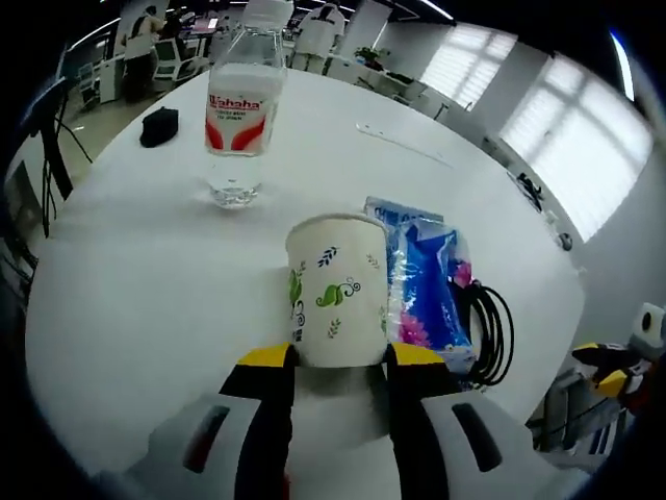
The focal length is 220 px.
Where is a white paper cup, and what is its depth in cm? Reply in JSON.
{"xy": [338, 289], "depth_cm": 10.4}
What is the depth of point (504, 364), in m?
0.191
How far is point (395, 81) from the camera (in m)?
2.624
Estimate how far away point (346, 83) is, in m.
0.744
